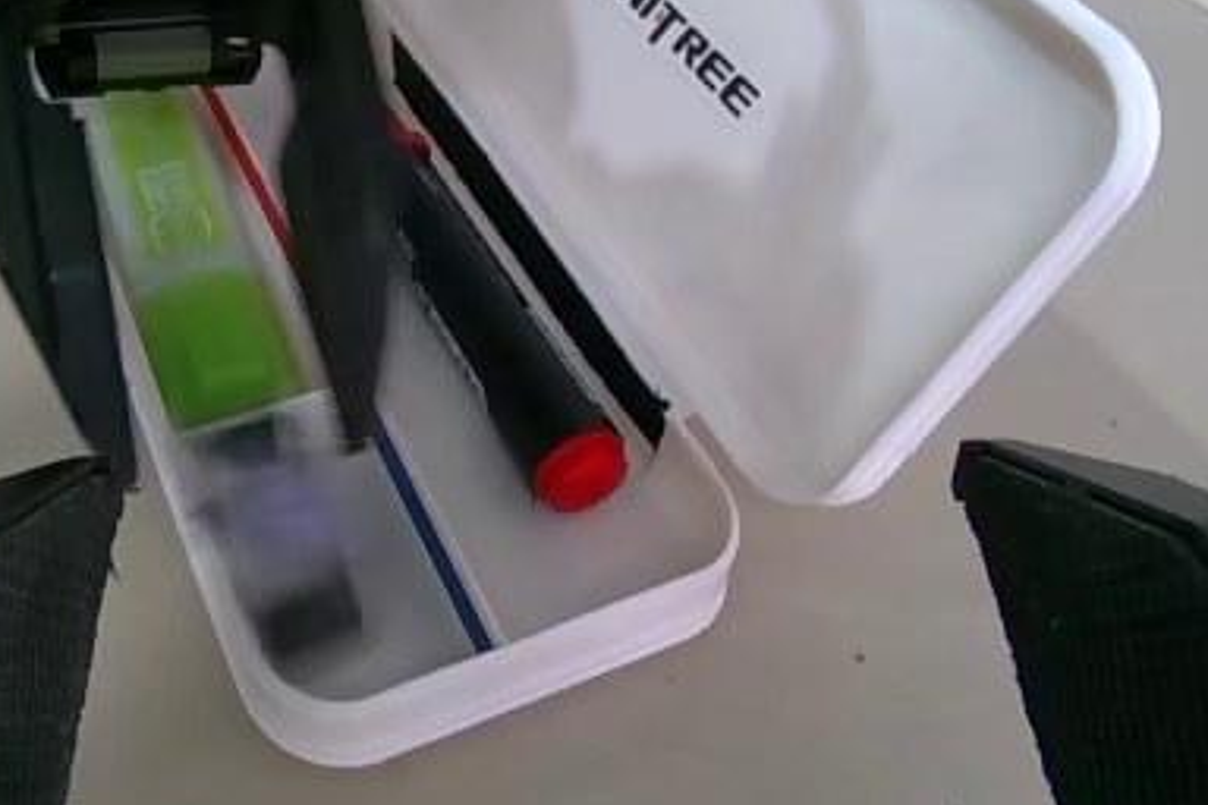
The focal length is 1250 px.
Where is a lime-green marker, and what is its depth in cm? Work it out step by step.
Position in the image: (221, 353)
Endpoints: (128, 273), (240, 231)
Apparent size = √((240 - 128)² + (273 - 231)²) = 120 px
Real size ≈ 2.4 cm
Depth = focal length × real size / apparent size = 1250 × 2.4 / 120 = 25.0 cm
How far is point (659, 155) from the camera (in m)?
0.240
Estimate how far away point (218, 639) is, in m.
0.217
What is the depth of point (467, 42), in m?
0.293
